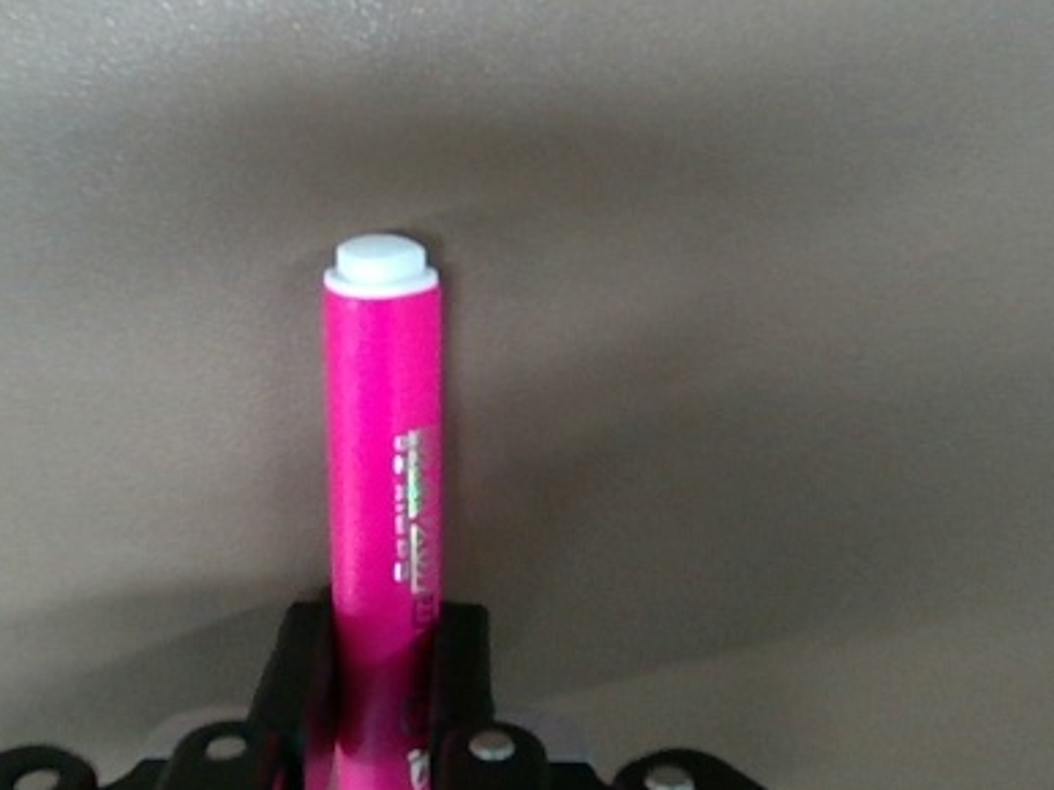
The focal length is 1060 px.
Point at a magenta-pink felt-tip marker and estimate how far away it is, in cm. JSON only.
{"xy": [382, 478], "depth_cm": 13.9}
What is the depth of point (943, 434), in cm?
15.3
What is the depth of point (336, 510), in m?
0.143
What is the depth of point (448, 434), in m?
0.152
